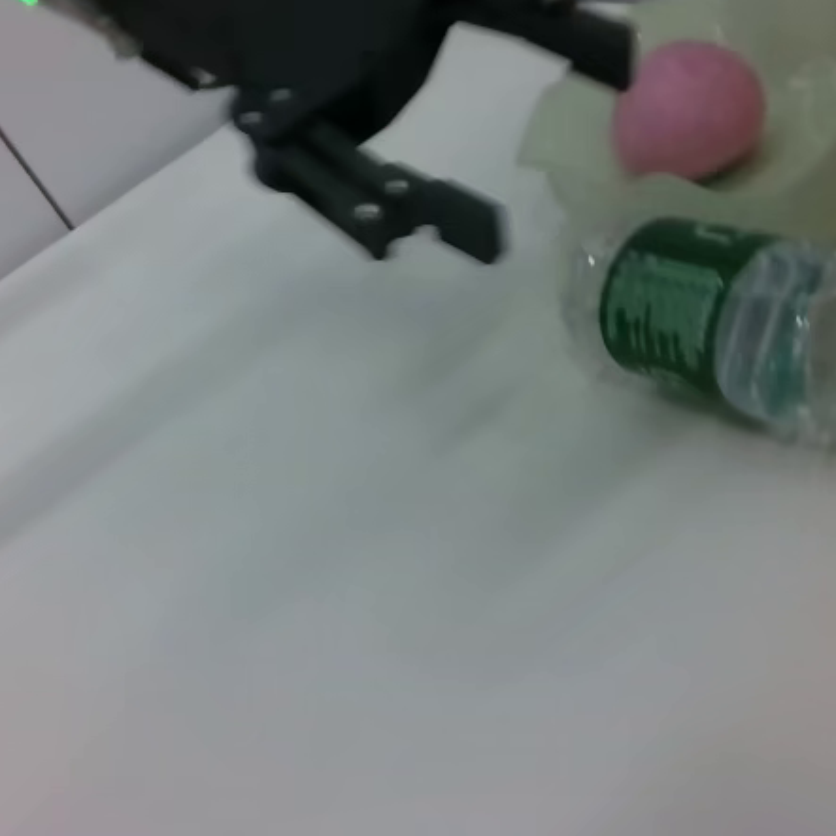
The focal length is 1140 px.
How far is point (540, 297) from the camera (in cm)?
51.4
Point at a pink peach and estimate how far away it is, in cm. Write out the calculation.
Position in the image: (689, 104)
Edge pixels: (614, 110), (765, 110)
Size in pixels = 765 - 614 = 151 px
Actual size ≈ 6.3 cm
Distance = focal length × actual size / size in pixels = 1140 × 6.3 / 151 = 47.6 cm
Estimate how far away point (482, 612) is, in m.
0.380
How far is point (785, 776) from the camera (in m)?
0.290
